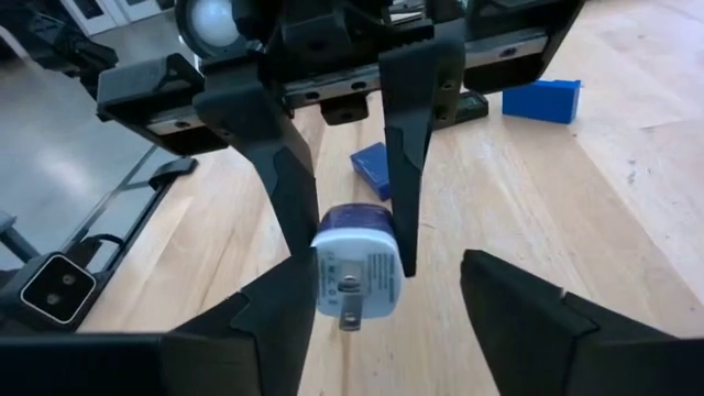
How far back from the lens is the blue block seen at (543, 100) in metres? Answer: ~0.315 m
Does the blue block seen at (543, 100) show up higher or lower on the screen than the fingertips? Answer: higher
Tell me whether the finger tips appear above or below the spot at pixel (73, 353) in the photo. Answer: above
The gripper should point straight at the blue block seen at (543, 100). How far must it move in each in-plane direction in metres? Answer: 0.160 m right, 0.028 m up
